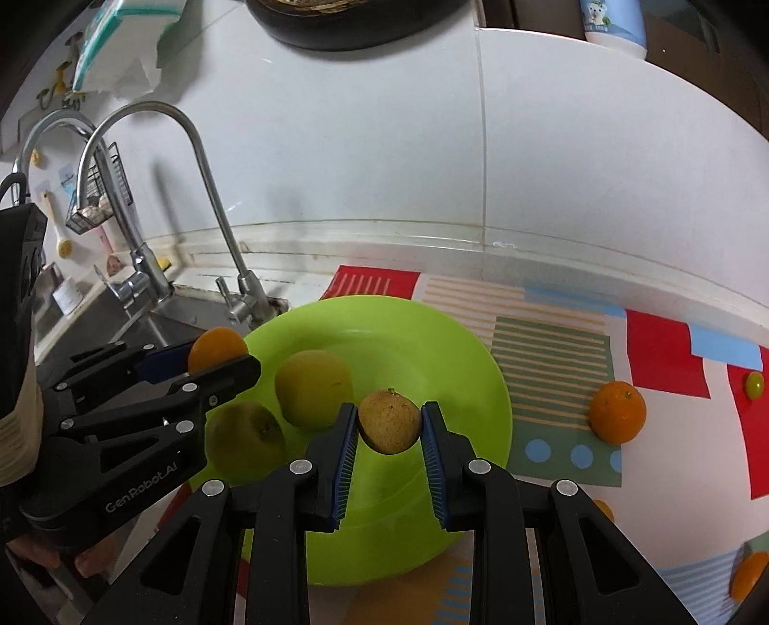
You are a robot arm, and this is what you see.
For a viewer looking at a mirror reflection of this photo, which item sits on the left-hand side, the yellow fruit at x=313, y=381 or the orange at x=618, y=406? the orange
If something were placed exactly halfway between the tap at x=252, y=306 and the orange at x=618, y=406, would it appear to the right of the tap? yes
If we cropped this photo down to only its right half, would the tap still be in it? no
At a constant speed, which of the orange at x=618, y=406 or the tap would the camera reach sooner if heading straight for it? the orange
